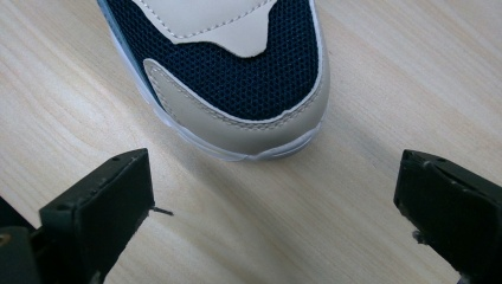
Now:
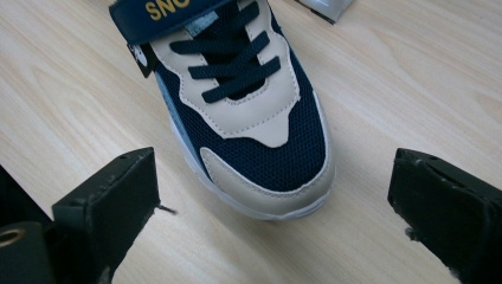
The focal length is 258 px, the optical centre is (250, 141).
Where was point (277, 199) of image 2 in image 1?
[248, 130]
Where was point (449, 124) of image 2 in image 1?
[471, 52]
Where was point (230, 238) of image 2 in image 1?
[194, 185]
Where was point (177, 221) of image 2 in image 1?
hidden
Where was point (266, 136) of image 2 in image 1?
[236, 41]
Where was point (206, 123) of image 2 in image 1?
[149, 21]
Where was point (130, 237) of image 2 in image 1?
on the gripper
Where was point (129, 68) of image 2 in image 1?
out of view
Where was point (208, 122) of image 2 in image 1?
[152, 19]
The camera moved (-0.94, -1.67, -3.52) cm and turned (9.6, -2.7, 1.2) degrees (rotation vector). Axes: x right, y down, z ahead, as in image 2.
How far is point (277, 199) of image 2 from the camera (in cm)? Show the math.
Match in image 1: (248, 130)
Lens distortion: small
With the camera's turn undone = (248, 130) rotated by (-9.6, 2.7, -1.2) degrees = (260, 173)
Shift in y = 173 − 199 = -26 px
Pixels from centre = 173 − 141 = 32 px
Depth = (focal length × move down − pixels from centre × move ahead) / shift = (258 × (-1.67) − 32 × (-3.52)) / (-26) = (-430.86 − (-112.64)) / (-26) = -318.22 / (-26) = 12.2 cm
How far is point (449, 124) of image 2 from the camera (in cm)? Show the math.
Match in image 1: (471, 52)
Lens distortion: small
With the camera's turn undone = (471, 52) rotated by (-9.6, 2.7, -1.2) degrees = (481, 91)
Shift in y = 91 − 124 = -33 px
Pixels from centre = 91 − 141 = -50 px
Depth = (focal length × move down − pixels from centre × move ahead) / shift = (258 × (-1.67) − (-50) × (-3.52)) / (-33) = (-430.86 − 176) / (-33) = -606.86 / (-33) = 18.4 cm
